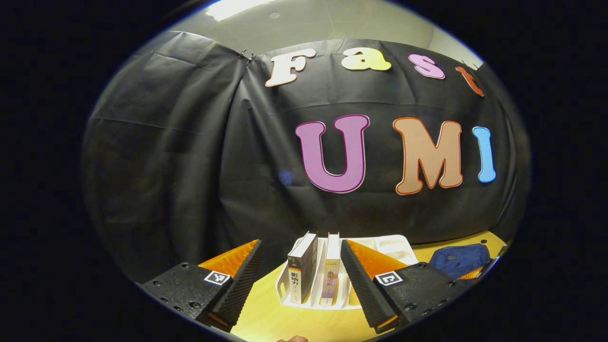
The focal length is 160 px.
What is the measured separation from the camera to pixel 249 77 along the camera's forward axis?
78.8 cm

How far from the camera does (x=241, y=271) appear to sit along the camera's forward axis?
79 millimetres

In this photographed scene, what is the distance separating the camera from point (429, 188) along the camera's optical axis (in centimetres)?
47.2

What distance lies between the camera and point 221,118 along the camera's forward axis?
694 mm

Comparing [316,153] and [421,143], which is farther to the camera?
[316,153]

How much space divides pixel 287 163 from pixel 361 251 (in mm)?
629

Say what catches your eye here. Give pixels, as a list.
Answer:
- dark book [301,269]
- white rack [380,247]
- light book [331,270]
- blue schoolbag [460,260]

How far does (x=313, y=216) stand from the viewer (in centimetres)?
71.0

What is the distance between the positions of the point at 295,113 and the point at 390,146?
1.502 feet

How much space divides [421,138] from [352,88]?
0.38 metres

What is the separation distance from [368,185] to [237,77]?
3.604ft

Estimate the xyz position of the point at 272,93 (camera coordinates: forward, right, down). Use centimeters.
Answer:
(73.7, -17.5, -50.7)

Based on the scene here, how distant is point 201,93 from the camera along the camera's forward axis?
545mm

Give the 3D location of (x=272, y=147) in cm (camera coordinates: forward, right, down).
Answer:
(71.9, -14.9, -13.6)

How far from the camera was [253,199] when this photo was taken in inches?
28.47

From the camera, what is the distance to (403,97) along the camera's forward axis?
0.46m
